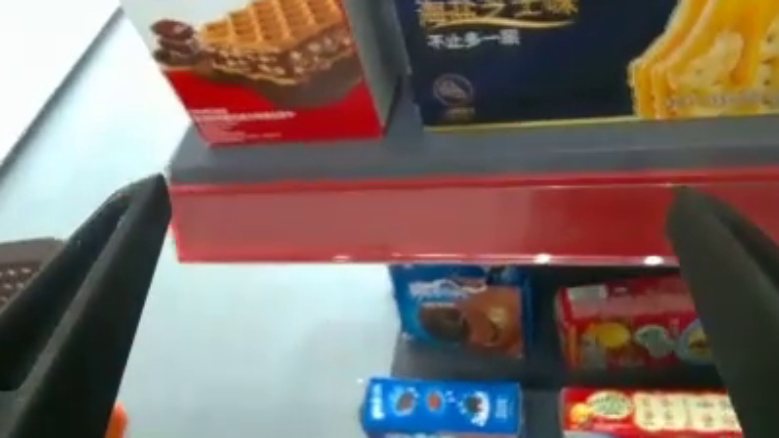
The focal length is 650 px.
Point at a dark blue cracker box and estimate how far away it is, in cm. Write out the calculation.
Position in the image: (442, 427)
Edge pixels: (361, 423), (519, 428)
Size in pixels = √((519 − 361)² + (428 − 423)²) = 158 px
Physical size ≈ 13.5 cm
Distance from the camera = focal length × physical size / size in pixels = 650 × 13.5 / 158 = 55.5 cm
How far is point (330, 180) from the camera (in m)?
0.298
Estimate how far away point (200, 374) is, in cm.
140.2
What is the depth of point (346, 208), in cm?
30.1
